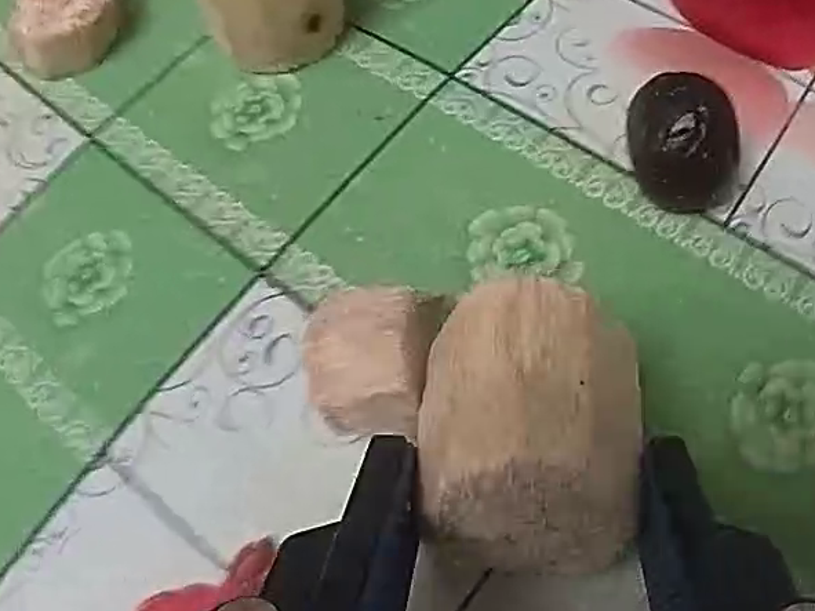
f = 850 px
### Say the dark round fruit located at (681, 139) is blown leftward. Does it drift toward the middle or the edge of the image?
the middle

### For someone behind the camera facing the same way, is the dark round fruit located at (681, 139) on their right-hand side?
yes

